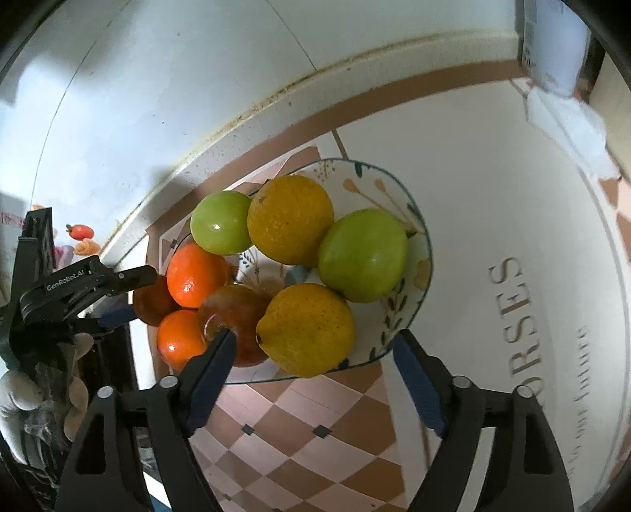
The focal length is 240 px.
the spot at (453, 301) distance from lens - 15 centimeters
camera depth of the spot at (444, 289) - 16 centimeters
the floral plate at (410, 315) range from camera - 14 centimeters
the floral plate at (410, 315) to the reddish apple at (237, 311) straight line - 11 centimeters
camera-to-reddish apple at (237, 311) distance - 15 centimeters
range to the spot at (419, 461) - 14 centimeters
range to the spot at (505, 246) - 14 centimeters
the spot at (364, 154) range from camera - 20 centimeters
